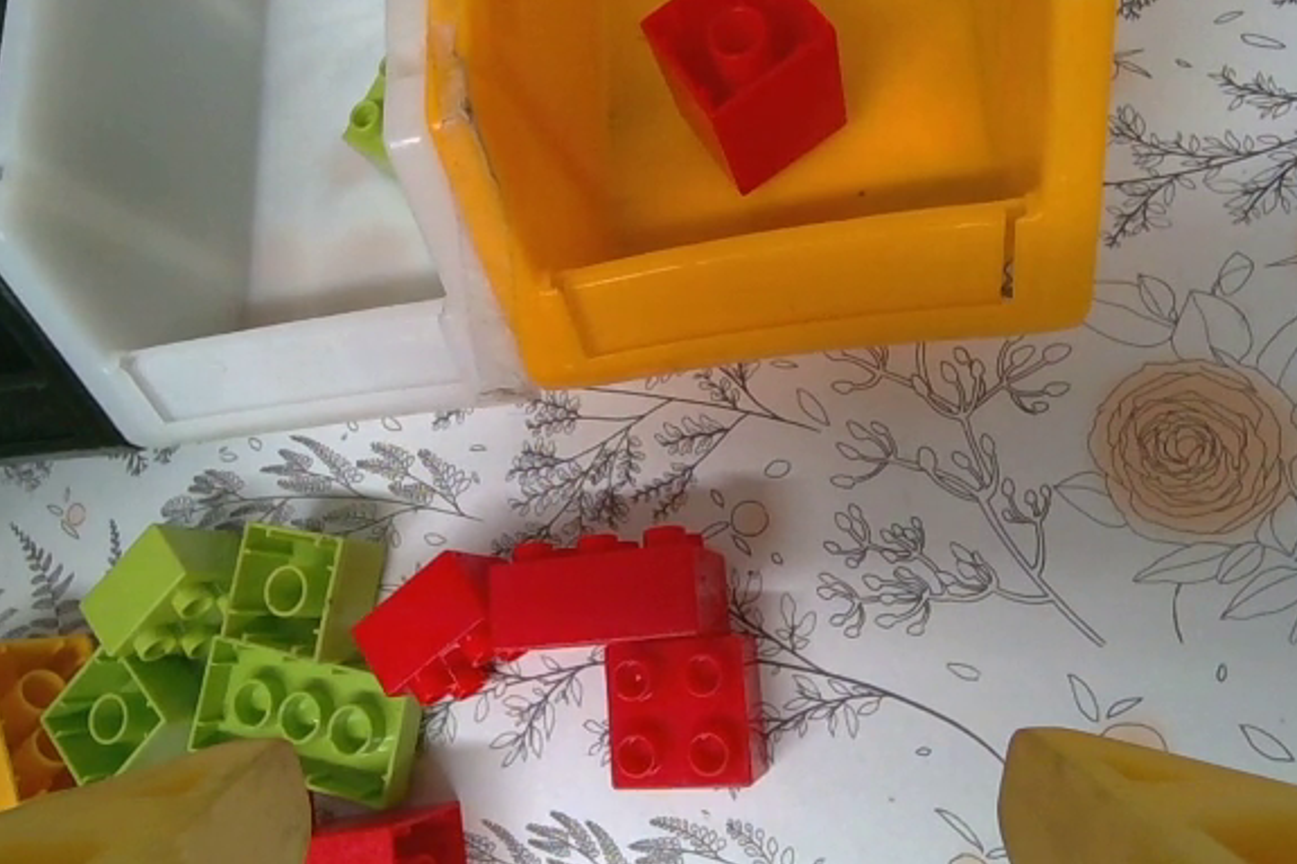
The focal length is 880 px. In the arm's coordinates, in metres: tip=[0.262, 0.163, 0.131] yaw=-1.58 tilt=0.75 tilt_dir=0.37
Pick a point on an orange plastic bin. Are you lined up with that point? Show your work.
Orange plastic bin: at (939, 219)
Spot straight below the gripper: (816, 713)
Error right in the image ≈ 0.036 m
Error up in the image ≈ 0.093 m
Image right, in the arm's axes = (cos(yaw), sin(yaw)) = (cos(-1.58), sin(-1.58)) = (-0.009, -1.000)
Image up, in the arm's axes = (-sin(yaw), cos(yaw)) = (1.000, -0.009)
Move = error right × image right + error up × image up = 0.036 × (-0.009, -1.000) + 0.093 × (1.000, -0.009) = (0.093, -0.037) m
Goal = tip + move = (0.262, 0.163) + (0.093, -0.037) = (0.355, 0.126) m
Length of the move = √(0.093² + (-0.037)²) = 0.100 m
Lined up (within 0.02 m)? 0.100 ≥ 0.02, so no
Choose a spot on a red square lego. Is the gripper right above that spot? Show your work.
Red square lego: at (743, 46)
Spot straight below the gripper: (816, 713)
Error right in the image ≈ -0.001 m
Error up in the image ≈ 0.146 m
Image right, in the arm's axes = (cos(yaw), sin(yaw)) = (cos(-1.58), sin(-1.58)) = (-0.009, -1.000)
Image up, in the arm's axes = (-sin(yaw), cos(yaw)) = (1.000, -0.009)
Move = error right × image right + error up × image up = -0.001 × (-0.009, -1.000) + 0.146 × (1.000, -0.009) = (0.146, 0.000) m
Goal = tip + move = (0.262, 0.163) + (0.146, 0.000) = (0.408, 0.163) m
Length of the move = √(0.146² + 0.000²) = 0.146 m
Lined up (within 0.02 m)? 0.146 ≥ 0.02, so no
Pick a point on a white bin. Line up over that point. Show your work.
White bin: at (226, 271)
Spot straight below the gripper: (816, 713)
Error right in the image ≈ -0.169 m
Error up in the image ≈ 0.129 m
Image right, in the arm's axes = (cos(yaw), sin(yaw)) = (cos(-1.58), sin(-1.58)) = (-0.009, -1.000)
Image up, in the arm's axes = (-sin(yaw), cos(yaw)) = (1.000, -0.009)
Move = error right × image right + error up × image up = -0.169 × (-0.009, -1.000) + 0.129 × (1.000, -0.009) = (0.131, 0.168) m
Goal = tip + move = (0.262, 0.163) + (0.131, 0.168) = (0.393, 0.331) m
Length of the move = √(0.131² + 0.168²) = 0.213 m
Lined up to begin with (within 0.02 m)? 0.213 ≥ 0.02, so no
